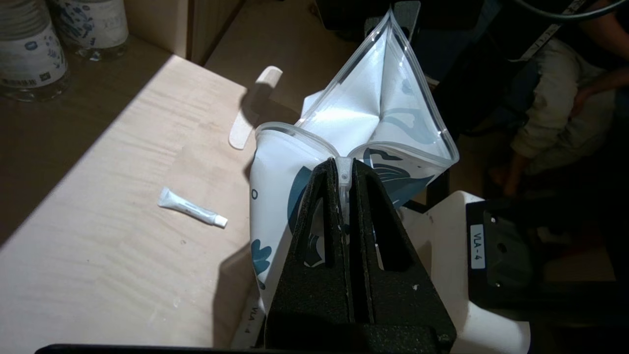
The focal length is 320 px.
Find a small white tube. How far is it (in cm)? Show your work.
Location: (192, 207)
Opposite edges: (160, 195), (224, 227)
Size in the image = √((224 - 160)² + (227 - 195)²) = 72 px
True size ≈ 7.2 cm
Distance = focal length × true size / size in the image = 320 × 7.2 / 72 = 32.0 cm
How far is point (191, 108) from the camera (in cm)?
39.6
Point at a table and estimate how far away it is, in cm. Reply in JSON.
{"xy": [99, 256], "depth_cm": 28.4}
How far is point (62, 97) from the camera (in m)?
0.34
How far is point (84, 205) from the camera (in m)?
0.30
